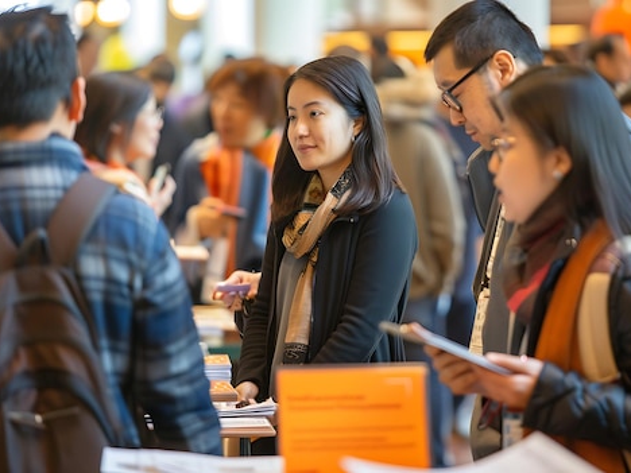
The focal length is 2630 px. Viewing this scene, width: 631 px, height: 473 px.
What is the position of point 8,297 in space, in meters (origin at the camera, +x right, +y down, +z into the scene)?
(-0.51, 0.10, 4.36)

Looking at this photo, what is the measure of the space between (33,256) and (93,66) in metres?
10.4

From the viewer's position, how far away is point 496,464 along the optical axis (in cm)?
401

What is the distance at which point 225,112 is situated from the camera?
39.1 feet

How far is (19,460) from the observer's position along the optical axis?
14.3 ft

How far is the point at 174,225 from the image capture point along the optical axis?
1288cm

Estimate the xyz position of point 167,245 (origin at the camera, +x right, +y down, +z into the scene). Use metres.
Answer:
(-0.26, 0.02, 4.66)

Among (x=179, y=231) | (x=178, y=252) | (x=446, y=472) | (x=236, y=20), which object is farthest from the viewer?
(x=236, y=20)

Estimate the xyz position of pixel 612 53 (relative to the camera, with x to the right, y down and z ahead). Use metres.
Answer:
(1.63, -1.01, 14.42)

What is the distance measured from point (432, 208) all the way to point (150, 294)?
7969 millimetres

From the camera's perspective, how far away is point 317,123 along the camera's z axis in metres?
6.32

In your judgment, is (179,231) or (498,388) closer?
(498,388)

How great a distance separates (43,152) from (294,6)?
2402cm

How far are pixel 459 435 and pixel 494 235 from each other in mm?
7663

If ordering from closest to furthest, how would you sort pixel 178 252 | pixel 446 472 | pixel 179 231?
pixel 446 472, pixel 178 252, pixel 179 231

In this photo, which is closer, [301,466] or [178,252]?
[301,466]

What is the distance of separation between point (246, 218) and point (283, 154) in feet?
15.8

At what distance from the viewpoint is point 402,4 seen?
37.3 meters

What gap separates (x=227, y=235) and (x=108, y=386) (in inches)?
275

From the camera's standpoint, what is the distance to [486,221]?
274 inches

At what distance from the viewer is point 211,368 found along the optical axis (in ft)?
22.1

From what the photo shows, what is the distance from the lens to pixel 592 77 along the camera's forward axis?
4.52 m

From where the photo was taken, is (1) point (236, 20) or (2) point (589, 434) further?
(1) point (236, 20)
